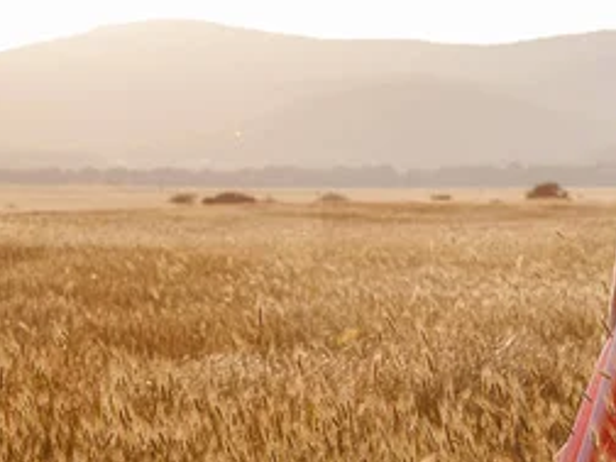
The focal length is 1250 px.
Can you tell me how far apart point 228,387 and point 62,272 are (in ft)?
28.2

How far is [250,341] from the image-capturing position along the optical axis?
9765 mm

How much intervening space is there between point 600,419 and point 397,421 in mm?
1910

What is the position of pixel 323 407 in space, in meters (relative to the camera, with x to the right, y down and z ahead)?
(0.07, 0.83, 5.95)

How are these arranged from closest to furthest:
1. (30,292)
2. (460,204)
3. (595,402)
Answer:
(595,402)
(30,292)
(460,204)

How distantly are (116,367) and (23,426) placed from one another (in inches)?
75.1

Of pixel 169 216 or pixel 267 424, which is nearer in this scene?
pixel 267 424

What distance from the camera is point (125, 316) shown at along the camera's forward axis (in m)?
10.7

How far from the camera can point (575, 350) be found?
8.75m

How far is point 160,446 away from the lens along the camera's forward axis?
16.1ft

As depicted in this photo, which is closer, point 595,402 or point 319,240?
point 595,402

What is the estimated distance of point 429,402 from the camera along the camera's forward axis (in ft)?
23.0

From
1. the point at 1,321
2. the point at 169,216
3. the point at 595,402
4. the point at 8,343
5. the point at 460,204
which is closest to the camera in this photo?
the point at 595,402

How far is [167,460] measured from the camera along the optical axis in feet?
15.4

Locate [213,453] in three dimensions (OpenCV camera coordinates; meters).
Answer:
(-0.35, 0.81, 4.61)

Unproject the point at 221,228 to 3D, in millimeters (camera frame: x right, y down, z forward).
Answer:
(-2506, -74, 35923)

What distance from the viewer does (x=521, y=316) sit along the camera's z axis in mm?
10516

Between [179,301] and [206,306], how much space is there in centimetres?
89

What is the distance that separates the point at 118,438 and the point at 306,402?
1293 mm

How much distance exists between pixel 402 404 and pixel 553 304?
6242 millimetres

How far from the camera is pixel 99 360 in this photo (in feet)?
26.5

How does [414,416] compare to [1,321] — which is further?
[1,321]

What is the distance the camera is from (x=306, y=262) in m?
18.1
